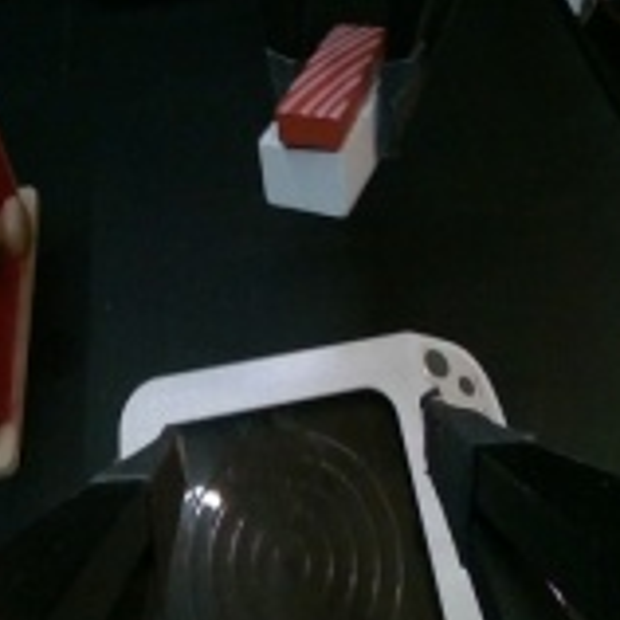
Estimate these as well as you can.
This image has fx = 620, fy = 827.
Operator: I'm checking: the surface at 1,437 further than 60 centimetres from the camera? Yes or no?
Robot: No.
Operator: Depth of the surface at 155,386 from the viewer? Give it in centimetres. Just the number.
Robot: 29.0
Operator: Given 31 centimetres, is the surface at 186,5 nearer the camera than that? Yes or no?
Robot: No.
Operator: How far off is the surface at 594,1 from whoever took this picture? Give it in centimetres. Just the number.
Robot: 78.2
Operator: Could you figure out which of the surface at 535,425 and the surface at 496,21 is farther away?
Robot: surface at 496,21
